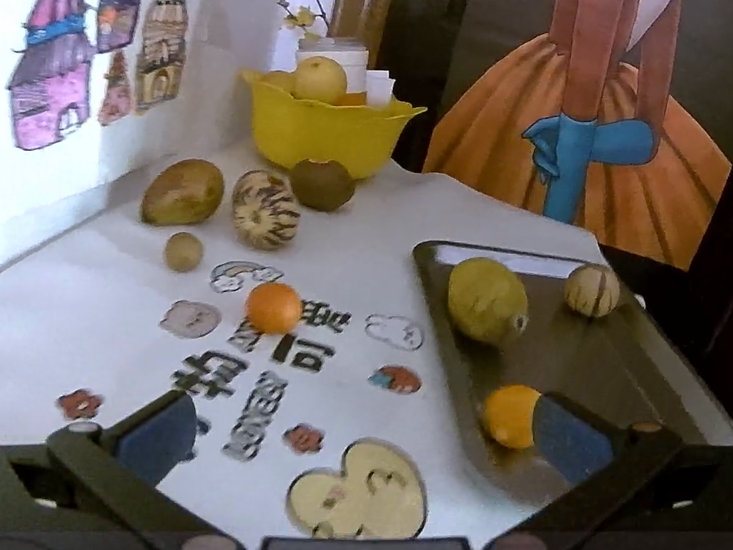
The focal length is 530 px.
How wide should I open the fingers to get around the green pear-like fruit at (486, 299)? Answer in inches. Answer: 2.2 inches
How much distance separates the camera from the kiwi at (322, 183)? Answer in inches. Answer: 19.4 inches
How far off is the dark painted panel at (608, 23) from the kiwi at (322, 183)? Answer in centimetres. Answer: 64.7 centimetres
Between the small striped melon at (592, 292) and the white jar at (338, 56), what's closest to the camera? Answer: The small striped melon
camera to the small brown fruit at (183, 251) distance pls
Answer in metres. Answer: 0.341 metres
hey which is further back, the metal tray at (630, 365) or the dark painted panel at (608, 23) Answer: The dark painted panel
